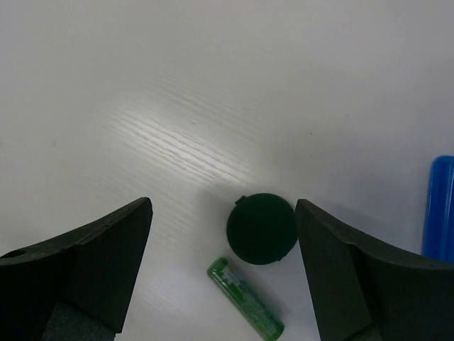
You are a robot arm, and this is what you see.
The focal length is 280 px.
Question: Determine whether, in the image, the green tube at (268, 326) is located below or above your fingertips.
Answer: below

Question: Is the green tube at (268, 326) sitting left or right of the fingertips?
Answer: right

